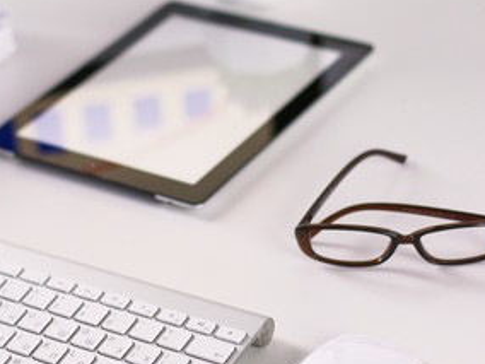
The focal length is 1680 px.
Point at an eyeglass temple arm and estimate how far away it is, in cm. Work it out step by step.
Position in the image: (344, 173)
Opposite edges: (299, 223), (388, 151)
Size in pixels = sqrt((388 - 299)**2 + (223 - 151)**2) = 114 px
True size ~ 7.4 cm
Depth = focal length * true size / size in pixels = 1680 * 7.4 / 114 = 109.1 cm
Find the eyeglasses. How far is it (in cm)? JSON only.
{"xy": [385, 240], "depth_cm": 103.5}
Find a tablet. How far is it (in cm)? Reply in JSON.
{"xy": [181, 101], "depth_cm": 117.7}
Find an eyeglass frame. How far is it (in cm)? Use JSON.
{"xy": [395, 236], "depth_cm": 100.8}
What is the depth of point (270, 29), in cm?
123.1
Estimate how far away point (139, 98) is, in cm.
118.7
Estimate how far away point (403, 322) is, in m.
0.982
